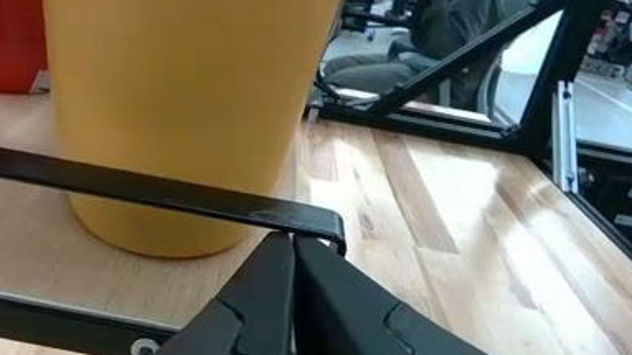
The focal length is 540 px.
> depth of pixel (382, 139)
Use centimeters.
76.3 cm.
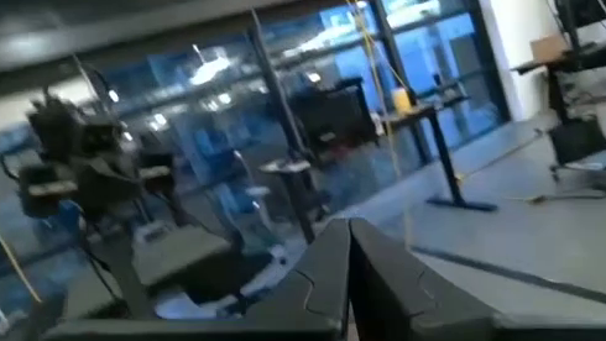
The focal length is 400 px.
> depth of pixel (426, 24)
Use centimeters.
478.7 cm.
